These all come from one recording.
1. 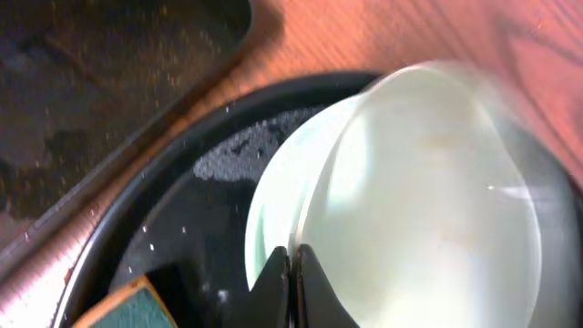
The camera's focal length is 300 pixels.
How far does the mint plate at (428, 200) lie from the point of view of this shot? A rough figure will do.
approx. 121mm
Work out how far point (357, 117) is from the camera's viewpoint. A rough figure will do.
approx. 112mm
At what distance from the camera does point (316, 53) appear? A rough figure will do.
approx. 209mm
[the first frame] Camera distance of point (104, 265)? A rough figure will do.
approx. 164mm
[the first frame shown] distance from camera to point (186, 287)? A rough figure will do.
approx. 178mm
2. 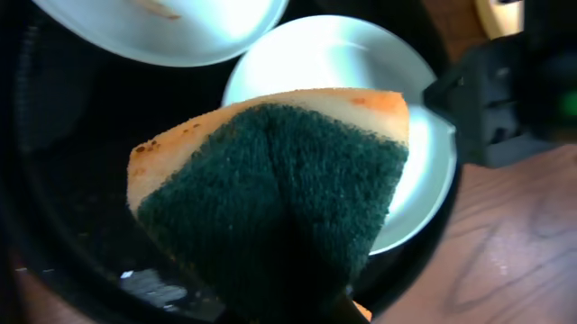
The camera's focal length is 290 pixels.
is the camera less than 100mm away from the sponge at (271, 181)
yes
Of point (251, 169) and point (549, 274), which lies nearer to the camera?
point (251, 169)
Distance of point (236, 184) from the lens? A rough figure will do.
approx. 61mm
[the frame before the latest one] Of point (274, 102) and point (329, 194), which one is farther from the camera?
point (274, 102)
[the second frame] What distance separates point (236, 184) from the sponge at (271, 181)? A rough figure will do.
approx. 7mm
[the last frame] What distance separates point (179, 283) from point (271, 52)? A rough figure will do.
approx. 179mm
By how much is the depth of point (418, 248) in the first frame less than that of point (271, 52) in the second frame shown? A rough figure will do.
107mm
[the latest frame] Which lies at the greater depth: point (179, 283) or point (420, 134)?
point (420, 134)
